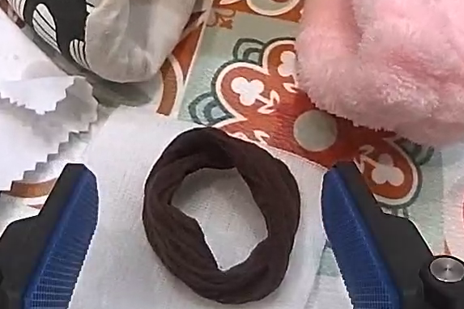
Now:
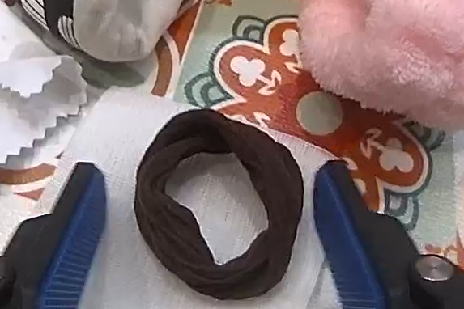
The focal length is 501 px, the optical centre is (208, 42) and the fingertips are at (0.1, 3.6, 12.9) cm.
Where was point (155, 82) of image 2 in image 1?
[161, 102]
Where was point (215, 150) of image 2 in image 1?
[218, 165]
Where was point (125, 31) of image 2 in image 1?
[133, 54]
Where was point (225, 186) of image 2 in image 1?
[227, 198]
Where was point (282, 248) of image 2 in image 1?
[280, 256]
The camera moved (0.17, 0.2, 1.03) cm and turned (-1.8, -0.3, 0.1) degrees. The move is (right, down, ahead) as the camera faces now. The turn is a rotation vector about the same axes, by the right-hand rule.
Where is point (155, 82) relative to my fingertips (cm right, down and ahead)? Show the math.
In image 1: (161, 102)
Lens distortion: small
Corrected for the turn = (161, 102) rotated by (1.8, 0.3, -0.1) degrees = (164, 86)
Parallax in x = 164 - 155 = 9 px, too small to triangulate
Depth by eye: about 15.9 cm
Right of the camera = (x - centre x) * depth / focal length = (155 - 208) * 15.9 / 501 = -1.7 cm
Down from the camera = (y - centre y) * depth / focal length = (82 - 42) * 15.9 / 501 = 1.3 cm
From the fingertips = (right, down, depth) - fingertips = (-1.7, 1.3, 15.9) - (0.1, 3.6, 12.9) = (-1.8, -2.3, 3.0) cm
Between the fingers? no
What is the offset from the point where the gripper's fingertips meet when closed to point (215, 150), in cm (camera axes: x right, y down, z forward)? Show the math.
In image 1: (218, 165)
Lens distortion: small
Corrected for the turn = (218, 165) rotated by (1.8, 0.3, -0.1) degrees = (221, 148)
Parallax in x = 221 - 215 = 6 px, too small to triangulate
Depth by eye: about 12.7 cm
Right of the camera = (x - centre x) * depth / focal length = (215 - 208) * 12.7 / 501 = 0.2 cm
Down from the camera = (y - centre y) * depth / focal length = (150 - 42) * 12.7 / 501 = 2.7 cm
From the fingertips = (right, down, depth) - fingertips = (0.2, 2.7, 12.7) - (0.1, 3.6, 12.9) = (0.1, -0.9, -0.2) cm
Between the fingers? yes
